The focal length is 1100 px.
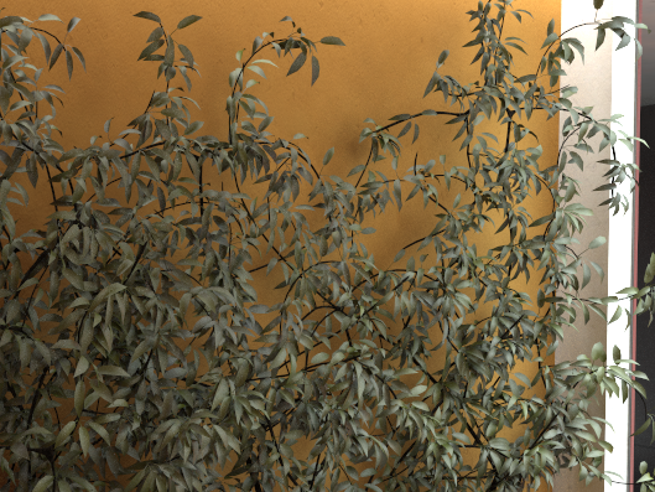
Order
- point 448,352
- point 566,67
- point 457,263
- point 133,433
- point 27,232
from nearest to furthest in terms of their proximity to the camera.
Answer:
1. point 133,433
2. point 27,232
3. point 448,352
4. point 457,263
5. point 566,67

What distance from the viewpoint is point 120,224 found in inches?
117

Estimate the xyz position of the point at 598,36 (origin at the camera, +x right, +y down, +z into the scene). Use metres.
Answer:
(0.89, -0.69, 3.73)

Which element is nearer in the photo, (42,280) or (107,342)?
(107,342)

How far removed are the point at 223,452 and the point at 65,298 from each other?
0.58 meters

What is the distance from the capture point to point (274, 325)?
9.81 feet

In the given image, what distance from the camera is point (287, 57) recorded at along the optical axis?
3.54 meters

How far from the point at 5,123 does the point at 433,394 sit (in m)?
1.66

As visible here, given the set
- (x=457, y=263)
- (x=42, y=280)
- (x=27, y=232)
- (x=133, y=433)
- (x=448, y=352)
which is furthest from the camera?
(x=457, y=263)

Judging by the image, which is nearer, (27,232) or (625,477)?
(27,232)

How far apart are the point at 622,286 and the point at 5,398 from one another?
2.24 metres

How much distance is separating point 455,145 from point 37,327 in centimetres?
173

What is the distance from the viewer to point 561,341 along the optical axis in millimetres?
4141

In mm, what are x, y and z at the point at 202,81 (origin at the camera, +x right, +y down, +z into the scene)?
(-385, -505, 3369)

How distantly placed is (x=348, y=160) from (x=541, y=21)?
1.03 metres

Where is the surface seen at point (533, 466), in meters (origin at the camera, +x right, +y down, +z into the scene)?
(0.67, 0.73, 3.64)

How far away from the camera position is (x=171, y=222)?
3.04 m

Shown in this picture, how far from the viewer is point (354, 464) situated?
10.8 feet

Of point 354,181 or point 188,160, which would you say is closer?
point 188,160

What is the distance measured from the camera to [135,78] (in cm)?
325

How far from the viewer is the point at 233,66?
3.43 m

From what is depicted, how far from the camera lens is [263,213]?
3.36 metres

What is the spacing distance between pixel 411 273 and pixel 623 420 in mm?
1199
